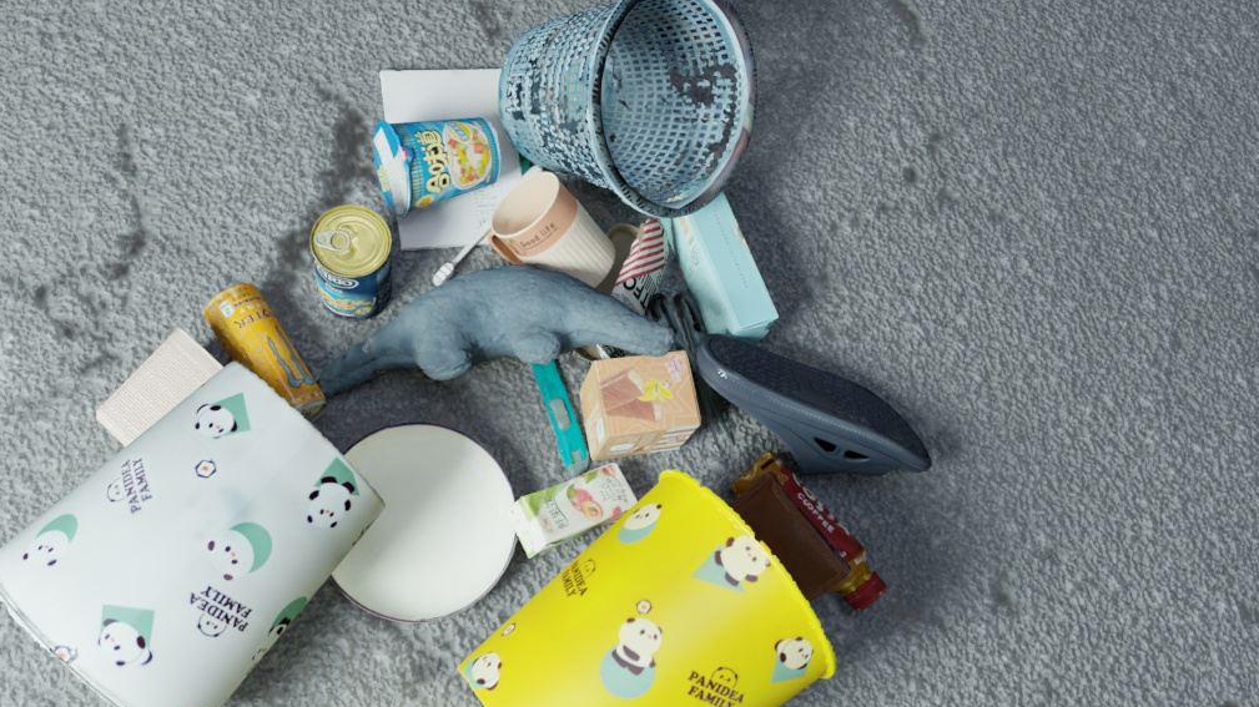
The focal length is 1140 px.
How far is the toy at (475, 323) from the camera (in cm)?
111.4
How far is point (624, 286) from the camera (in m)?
1.15
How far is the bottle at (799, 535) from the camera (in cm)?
112.9
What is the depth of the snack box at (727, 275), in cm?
119.5
